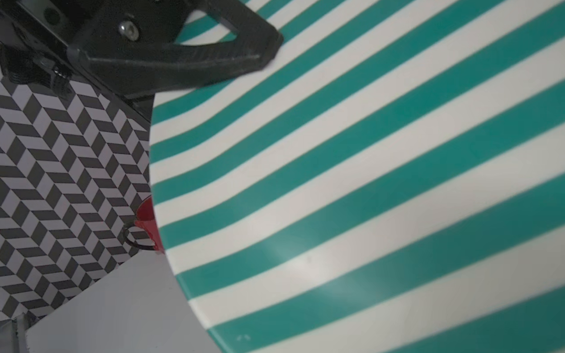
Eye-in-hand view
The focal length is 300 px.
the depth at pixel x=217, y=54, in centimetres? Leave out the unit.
12.3
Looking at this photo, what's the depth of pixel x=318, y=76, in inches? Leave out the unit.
4.3
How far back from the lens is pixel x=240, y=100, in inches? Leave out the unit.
4.7
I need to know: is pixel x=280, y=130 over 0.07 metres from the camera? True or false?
true
